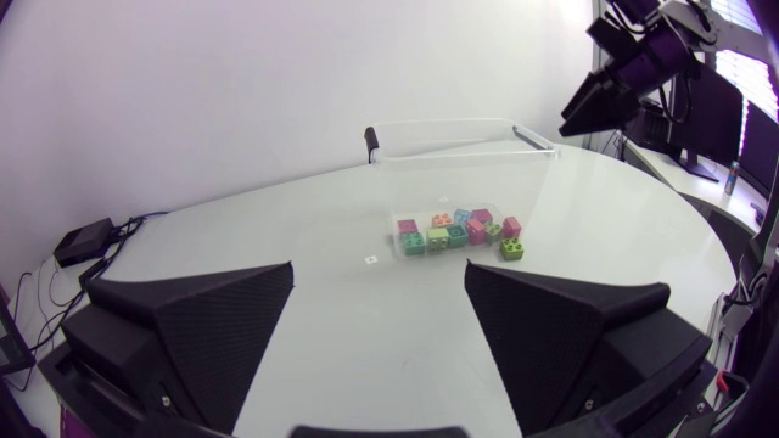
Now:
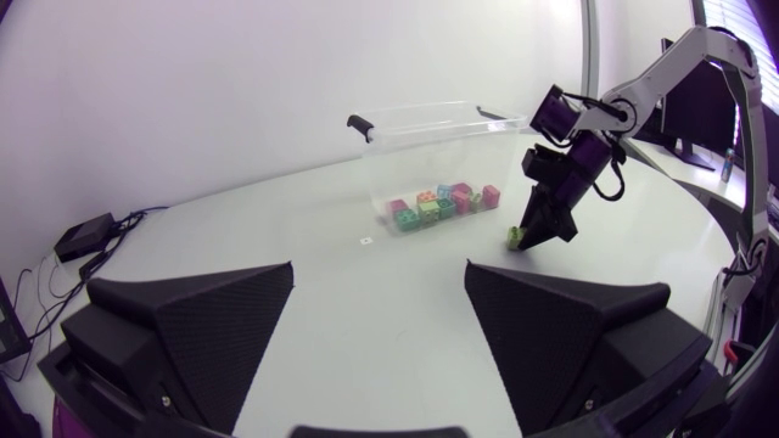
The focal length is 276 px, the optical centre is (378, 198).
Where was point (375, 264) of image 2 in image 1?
[382, 286]
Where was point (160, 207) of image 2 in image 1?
[159, 212]
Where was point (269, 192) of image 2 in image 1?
[272, 200]
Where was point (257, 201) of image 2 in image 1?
[260, 210]
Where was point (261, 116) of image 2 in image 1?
[263, 120]
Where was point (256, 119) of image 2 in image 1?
[258, 124]
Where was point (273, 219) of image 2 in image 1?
[276, 231]
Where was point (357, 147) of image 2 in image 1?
[365, 157]
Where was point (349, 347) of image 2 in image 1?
[356, 374]
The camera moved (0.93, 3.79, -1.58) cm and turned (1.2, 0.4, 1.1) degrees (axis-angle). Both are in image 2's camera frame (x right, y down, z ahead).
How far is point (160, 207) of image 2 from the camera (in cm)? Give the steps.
Same point in image 1: (159, 212)
Lens distortion: too large to triangulate
Depth ≈ 61.7 cm
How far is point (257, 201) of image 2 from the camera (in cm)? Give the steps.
Same point in image 1: (260, 210)
Lens distortion: too large to triangulate
Depth ≈ 60.5 cm
